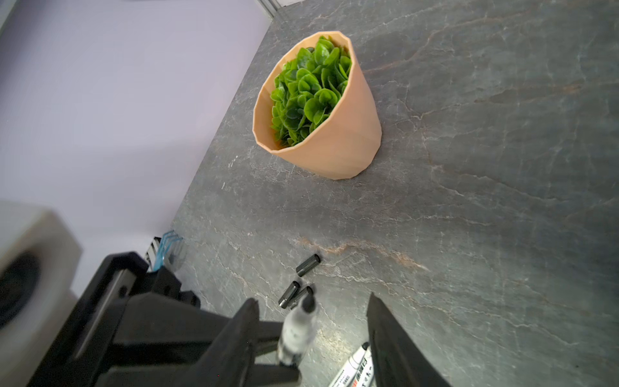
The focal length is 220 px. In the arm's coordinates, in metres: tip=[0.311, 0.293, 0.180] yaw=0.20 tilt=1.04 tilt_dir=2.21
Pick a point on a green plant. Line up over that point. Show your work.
Green plant: pixel (321, 110)
Going straight down, the gripper lands at: (310, 310)
Gap right in the picture ≈ -0.026 m (as if seen from straight overhead; perspective puts the point's pixel right of the landing spot)
Gap up in the picture ≈ 0.161 m
Picture right, in the arm's axes = (cos(yaw), sin(yaw)) = (cos(0.20), sin(0.20)) = (0.980, 0.199)
Picture up, in the arm's axes = (-sin(yaw), cos(yaw)) = (-0.199, 0.980)
Move = gap right × picture right + gap up × picture up = -0.026 × (0.980, 0.199) + 0.161 × (-0.199, 0.980) = (-0.058, 0.153) m
Goal = tip + move = (0.311, 0.293) + (-0.058, 0.153) = (0.253, 0.446) m
Length of the move = √((-0.058)² + 0.153²) = 0.164 m
Lined up already (within 0.02 m)? 0.164 ≥ 0.02, so no
